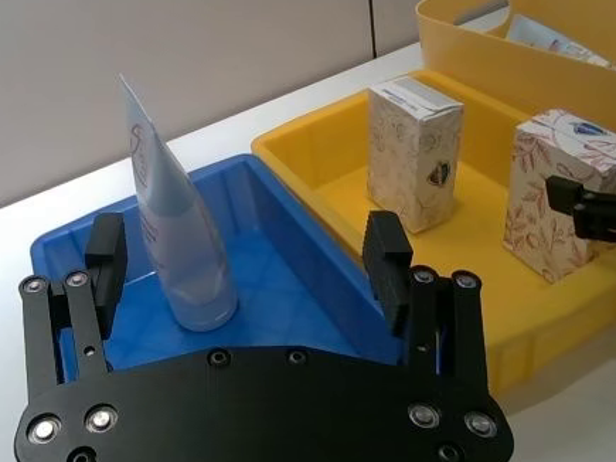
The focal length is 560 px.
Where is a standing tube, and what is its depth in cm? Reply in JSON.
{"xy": [173, 235], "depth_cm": 32.0}
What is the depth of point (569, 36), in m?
0.544
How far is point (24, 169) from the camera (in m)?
0.542
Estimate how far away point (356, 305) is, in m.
0.310
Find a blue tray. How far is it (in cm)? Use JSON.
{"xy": [276, 233], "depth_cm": 40.8}
